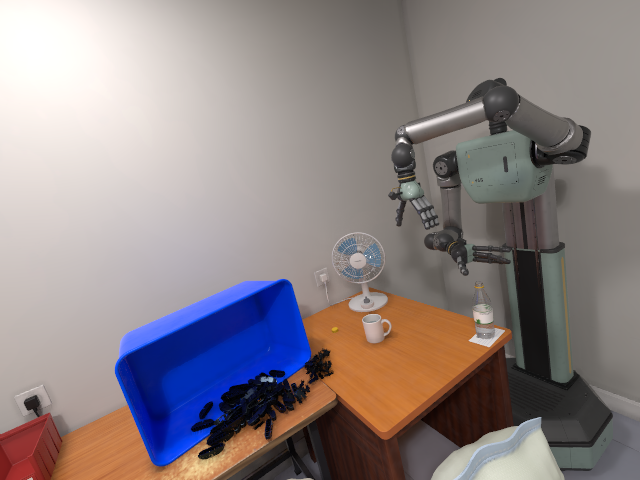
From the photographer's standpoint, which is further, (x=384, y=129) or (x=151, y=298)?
(x=384, y=129)

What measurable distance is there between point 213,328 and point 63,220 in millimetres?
675

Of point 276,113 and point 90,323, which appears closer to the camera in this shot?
point 90,323

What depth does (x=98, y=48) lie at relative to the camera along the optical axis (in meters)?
1.169

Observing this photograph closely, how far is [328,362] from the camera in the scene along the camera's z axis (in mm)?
1237

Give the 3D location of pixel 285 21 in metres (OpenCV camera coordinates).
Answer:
(-0.168, -1.064, 1.532)

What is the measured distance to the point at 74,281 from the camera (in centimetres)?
117.8

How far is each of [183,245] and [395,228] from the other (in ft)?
4.079

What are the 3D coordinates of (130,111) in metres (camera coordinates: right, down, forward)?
(-0.743, -0.504, 1.233)

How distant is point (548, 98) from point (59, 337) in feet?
7.395

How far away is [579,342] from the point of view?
1.627m

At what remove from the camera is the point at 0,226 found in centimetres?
106.6

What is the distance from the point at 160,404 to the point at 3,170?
96.7 cm

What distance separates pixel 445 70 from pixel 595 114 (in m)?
0.784

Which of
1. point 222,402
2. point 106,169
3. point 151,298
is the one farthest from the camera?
point 151,298

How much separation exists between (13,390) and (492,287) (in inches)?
91.56

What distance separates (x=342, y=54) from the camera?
1708mm

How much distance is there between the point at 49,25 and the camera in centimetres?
109.6

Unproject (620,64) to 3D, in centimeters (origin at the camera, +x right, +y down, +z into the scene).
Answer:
(115.0, -67.2, 120.4)

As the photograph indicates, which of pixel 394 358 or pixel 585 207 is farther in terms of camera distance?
pixel 585 207

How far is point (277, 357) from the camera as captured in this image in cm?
135.0

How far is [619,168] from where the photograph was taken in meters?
1.296

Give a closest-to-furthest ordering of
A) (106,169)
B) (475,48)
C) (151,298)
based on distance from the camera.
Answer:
(106,169) < (151,298) < (475,48)
